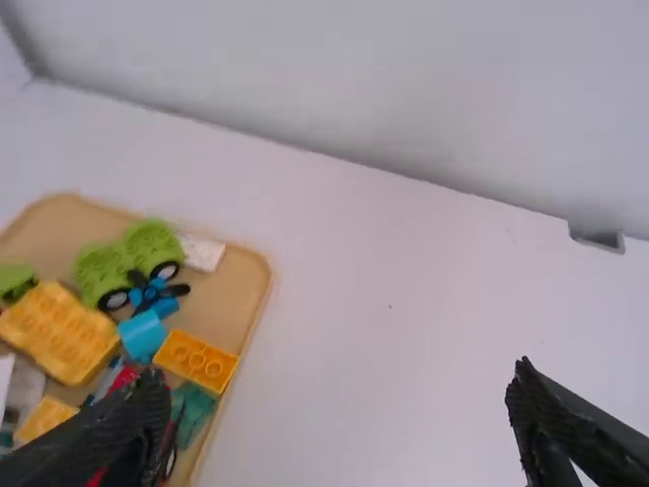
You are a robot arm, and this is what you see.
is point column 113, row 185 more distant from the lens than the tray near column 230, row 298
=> Yes
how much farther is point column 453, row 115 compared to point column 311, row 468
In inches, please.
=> 4.7 inches
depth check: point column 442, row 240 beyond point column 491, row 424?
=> Yes
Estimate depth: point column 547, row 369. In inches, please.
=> 15.0 inches
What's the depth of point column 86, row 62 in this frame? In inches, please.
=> 20.0 inches
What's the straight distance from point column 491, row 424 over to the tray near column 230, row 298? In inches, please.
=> 10.4 inches
